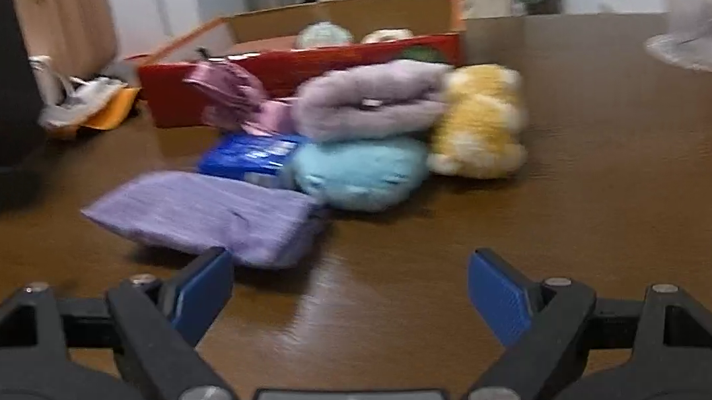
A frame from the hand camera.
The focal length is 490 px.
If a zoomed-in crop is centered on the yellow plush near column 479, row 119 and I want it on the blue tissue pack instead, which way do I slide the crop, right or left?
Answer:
left
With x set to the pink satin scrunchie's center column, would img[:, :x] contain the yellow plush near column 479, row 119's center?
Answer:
no
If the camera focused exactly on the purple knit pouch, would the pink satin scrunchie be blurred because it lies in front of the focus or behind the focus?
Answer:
behind the focus
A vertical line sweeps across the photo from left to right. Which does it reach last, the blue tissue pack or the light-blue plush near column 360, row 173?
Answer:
the light-blue plush
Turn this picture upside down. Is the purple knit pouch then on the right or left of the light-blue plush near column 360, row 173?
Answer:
right
